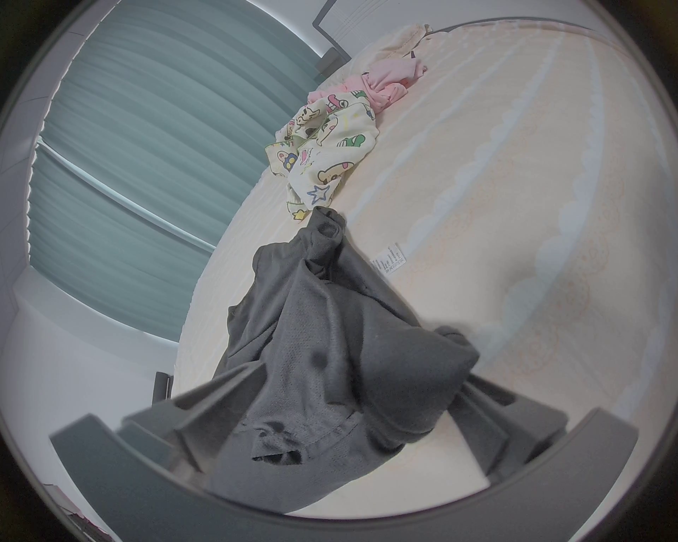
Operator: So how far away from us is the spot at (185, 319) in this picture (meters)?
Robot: 1.751 meters
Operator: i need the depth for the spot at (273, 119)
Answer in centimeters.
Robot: 114.4 centimeters
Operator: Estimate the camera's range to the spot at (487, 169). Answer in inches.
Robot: 3.8 inches
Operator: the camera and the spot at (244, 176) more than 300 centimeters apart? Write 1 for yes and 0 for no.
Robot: 0
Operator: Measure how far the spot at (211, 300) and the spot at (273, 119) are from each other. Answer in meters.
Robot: 1.440 meters
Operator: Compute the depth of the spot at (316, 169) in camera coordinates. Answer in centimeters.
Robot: 19.5 centimeters
